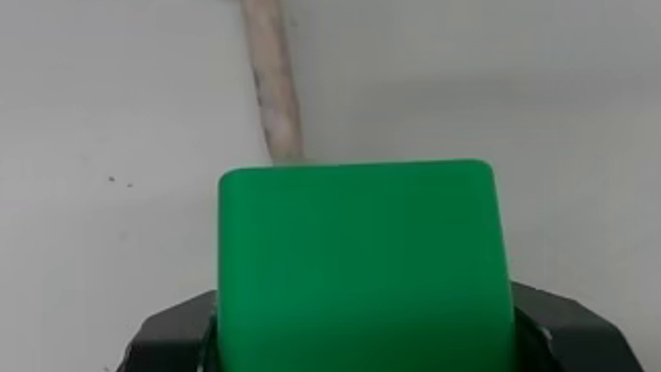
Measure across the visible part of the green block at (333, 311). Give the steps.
Real size ≈ 2.7 cm
Edges: (217, 316), (513, 305)
Size in pixels = √((513 − 217)² + (316 − 305)²) = 296 px
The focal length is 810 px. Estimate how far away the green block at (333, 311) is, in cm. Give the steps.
Depth = focal length × real size / size in pixels = 810 × 2.7 / 296 = 7.4 cm
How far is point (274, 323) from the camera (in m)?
0.074
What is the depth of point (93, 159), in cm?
10.9
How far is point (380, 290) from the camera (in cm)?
7.5
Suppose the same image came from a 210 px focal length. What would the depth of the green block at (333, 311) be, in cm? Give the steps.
Depth = focal length × real size / size in pixels = 210 × 2.7 / 296 = 1.9 cm
